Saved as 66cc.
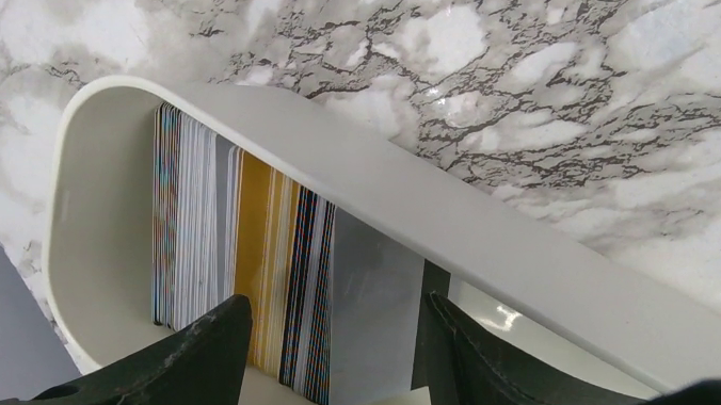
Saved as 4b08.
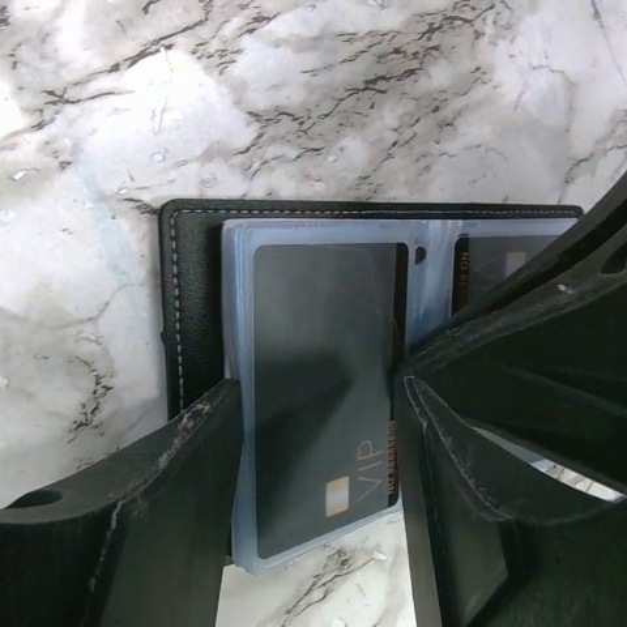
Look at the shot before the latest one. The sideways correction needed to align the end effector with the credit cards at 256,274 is 29 mm left.
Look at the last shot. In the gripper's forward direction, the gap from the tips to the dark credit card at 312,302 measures 22 mm.
